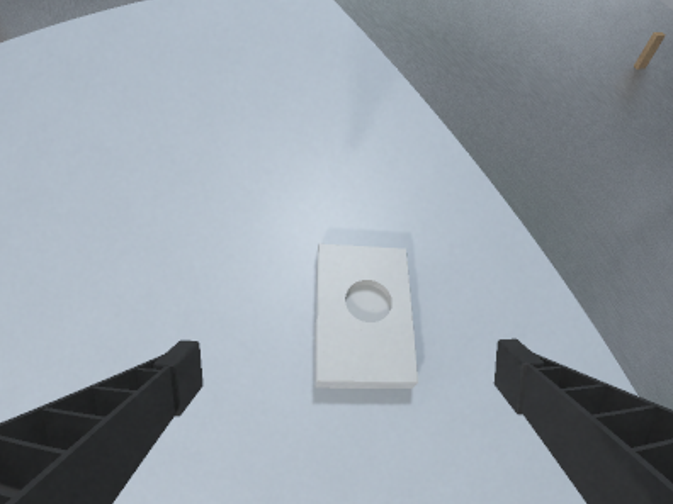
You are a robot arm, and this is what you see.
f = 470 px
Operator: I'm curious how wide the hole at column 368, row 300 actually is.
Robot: Roughly 3 cm.
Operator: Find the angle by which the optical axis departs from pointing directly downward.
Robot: Roughly 33 degrees.
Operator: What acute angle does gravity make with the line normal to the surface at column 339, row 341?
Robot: Roughly 0 degrees.
